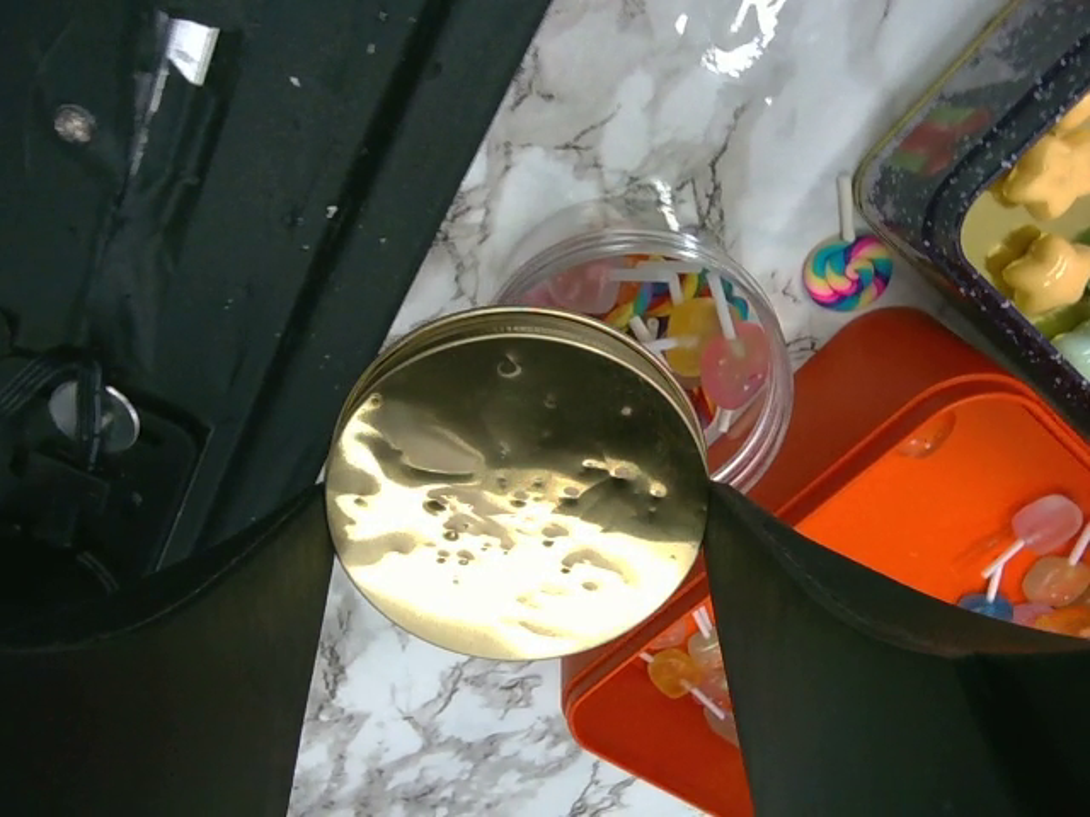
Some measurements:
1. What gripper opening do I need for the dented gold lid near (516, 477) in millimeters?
78 mm
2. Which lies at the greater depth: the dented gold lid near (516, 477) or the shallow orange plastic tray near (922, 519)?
the shallow orange plastic tray
